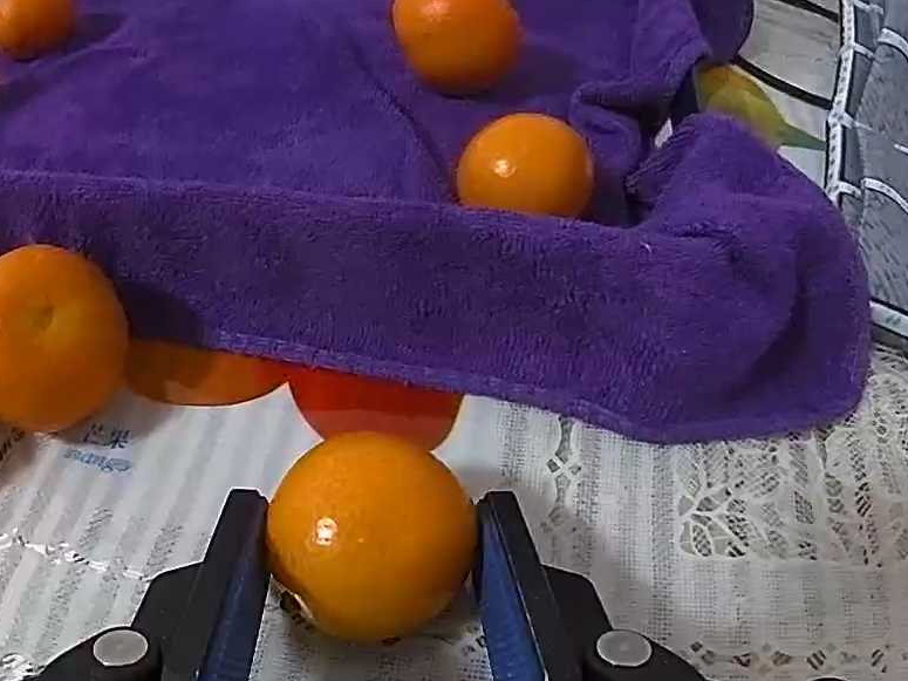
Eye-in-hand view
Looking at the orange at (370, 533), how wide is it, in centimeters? Looks like 3.2 cm.
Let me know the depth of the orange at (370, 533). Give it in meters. Depth: 0.103 m.
